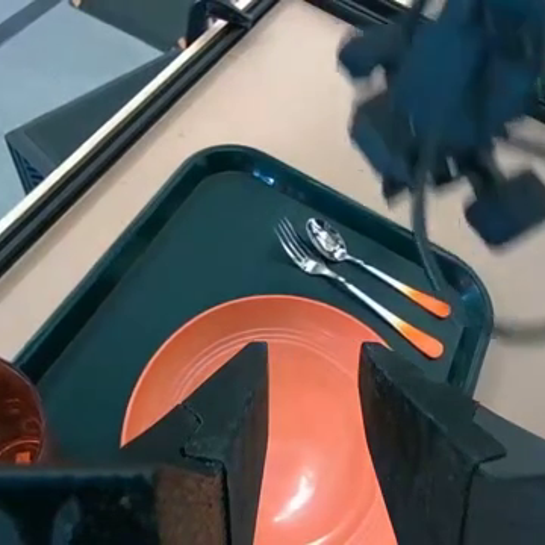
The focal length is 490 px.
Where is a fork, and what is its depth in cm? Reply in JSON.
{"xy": [308, 264], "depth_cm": 50.8}
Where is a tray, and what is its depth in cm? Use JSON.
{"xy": [194, 258], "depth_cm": 50.3}
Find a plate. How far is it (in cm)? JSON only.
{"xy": [321, 501], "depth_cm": 40.3}
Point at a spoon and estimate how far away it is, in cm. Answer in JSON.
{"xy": [329, 242], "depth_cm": 51.7}
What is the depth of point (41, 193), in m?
0.478
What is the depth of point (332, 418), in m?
0.435
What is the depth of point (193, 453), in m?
0.059
